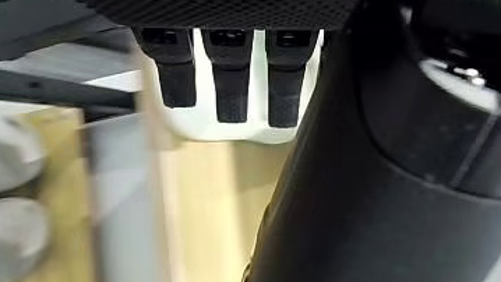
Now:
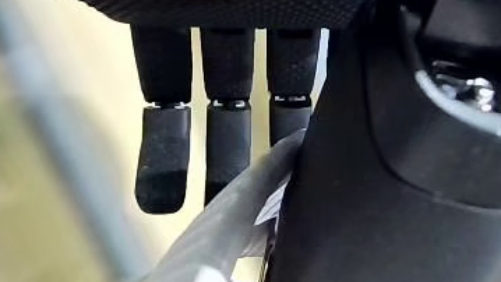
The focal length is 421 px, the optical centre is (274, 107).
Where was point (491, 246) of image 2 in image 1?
on the gripper
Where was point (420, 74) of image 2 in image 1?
moved
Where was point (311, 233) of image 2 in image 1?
on the gripper
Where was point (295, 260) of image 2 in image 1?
on the gripper
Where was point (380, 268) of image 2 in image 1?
on the gripper
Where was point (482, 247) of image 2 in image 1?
on the gripper
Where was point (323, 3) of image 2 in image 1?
on the gripper
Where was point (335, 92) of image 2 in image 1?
on the gripper
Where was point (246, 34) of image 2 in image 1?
on the gripper
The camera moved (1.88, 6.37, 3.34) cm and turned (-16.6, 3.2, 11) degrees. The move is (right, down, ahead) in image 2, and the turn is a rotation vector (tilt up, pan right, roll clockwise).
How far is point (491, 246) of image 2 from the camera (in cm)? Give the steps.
Same point in image 1: it moves with the camera, so can't triangulate
Depth ≈ 6.5 cm
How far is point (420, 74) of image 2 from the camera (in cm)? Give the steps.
Same point in image 1: it moved, so can't triangulate
Depth ≈ 5.4 cm
